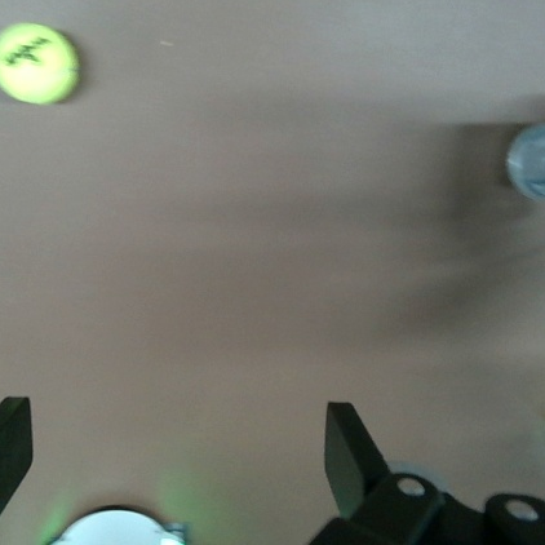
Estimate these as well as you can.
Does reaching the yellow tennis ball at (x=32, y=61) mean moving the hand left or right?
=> Left, that's it.
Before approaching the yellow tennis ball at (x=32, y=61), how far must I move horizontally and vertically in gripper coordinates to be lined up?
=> It's 14.1 centimetres to the left and 19.1 centimetres up.
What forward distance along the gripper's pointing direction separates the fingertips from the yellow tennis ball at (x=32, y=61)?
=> About 27.5 centimetres along the axis.
